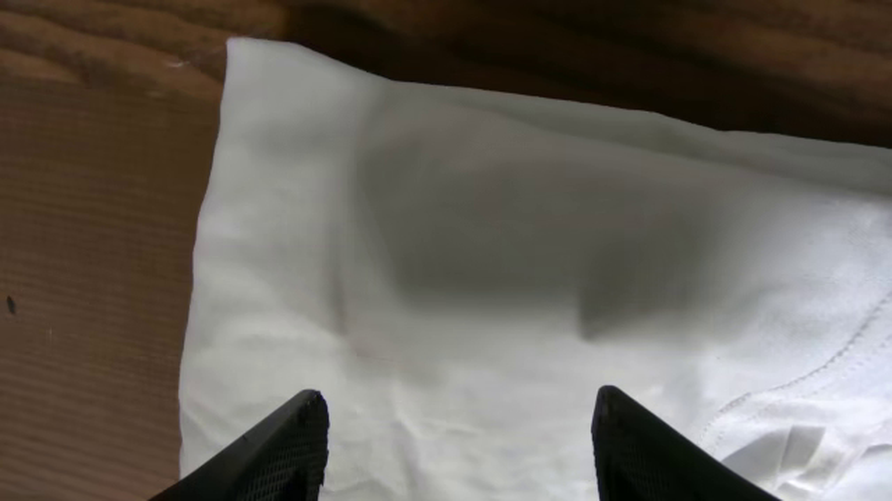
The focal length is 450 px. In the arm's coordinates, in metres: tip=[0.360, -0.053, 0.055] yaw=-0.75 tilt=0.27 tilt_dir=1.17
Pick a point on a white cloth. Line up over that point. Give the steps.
White cloth: pixel (481, 252)
Spot straight below the gripper: (461, 329)
Offset right in the image ≈ 0.006 m
Offset up in the image ≈ 0.025 m
Image right, in the arm's axes = (cos(yaw), sin(yaw)) = (cos(-0.75), sin(-0.75)) = (0.732, -0.682)
Image up, in the arm's axes = (-sin(yaw), cos(yaw)) = (0.682, 0.732)
Move = offset right × image right + offset up × image up = 0.006 × (0.732, -0.682) + 0.025 × (0.682, 0.732) = (0.021, 0.014) m
New position = tip + move = (0.360, -0.053) + (0.021, 0.014) = (0.381, -0.039) m
Length of the move = √(0.021² + 0.014²) = 0.025 m
Lined up before the move (within 0.02 m)? 0.025 ≥ 0.02, so no
